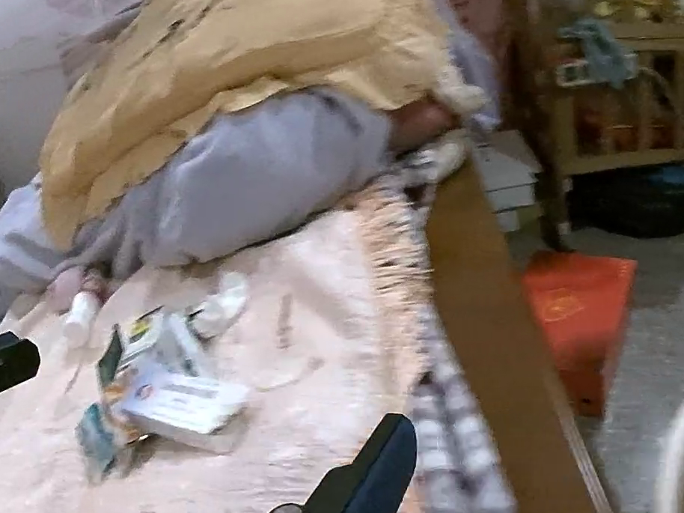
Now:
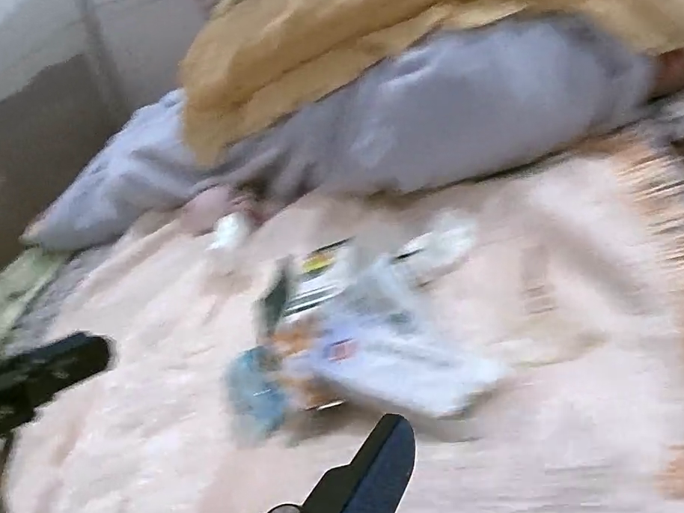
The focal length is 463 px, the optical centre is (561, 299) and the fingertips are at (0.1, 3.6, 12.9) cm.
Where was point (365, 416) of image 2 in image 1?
[166, 445]
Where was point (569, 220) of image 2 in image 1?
[311, 267]
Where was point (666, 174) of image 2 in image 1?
[391, 219]
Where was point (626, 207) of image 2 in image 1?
[354, 251]
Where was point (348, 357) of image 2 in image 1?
[148, 397]
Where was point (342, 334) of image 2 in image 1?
[148, 380]
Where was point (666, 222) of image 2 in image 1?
[381, 258]
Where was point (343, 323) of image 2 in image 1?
[152, 371]
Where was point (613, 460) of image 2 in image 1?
[311, 452]
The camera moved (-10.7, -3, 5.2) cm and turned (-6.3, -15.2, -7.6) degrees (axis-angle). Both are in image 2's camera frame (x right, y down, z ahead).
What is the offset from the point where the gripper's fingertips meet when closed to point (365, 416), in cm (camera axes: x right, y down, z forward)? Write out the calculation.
Same point in image 1: (166, 445)
Lens distortion: too large to triangulate
Depth by eye ≈ 26.2 cm
Right of the camera ≈ -12.1 cm
Down from the camera ≈ 7.3 cm
Offset = (right, down, depth) - fingertips = (-12.1, 7.3, 26.2) - (0.1, 3.6, 12.9) = (-12.2, 3.7, 13.3) cm
Between the fingers? no
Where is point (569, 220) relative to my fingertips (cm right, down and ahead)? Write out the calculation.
Same point in image 1: (311, 267)
Lens distortion: too large to triangulate
Depth by eye ≈ 32.0 cm
Right of the camera = (x - centre x) * depth / focal length = (569 - 561) * 32.0 / 463 = 0.6 cm
Down from the camera = (y - centre y) * depth / focal length = (220 - 299) * 32.0 / 463 = -5.5 cm
Offset = (right, down, depth) - fingertips = (0.6, -5.5, 32.0) - (0.1, 3.6, 12.9) = (0.5, -9.1, 19.1) cm
Between the fingers? no
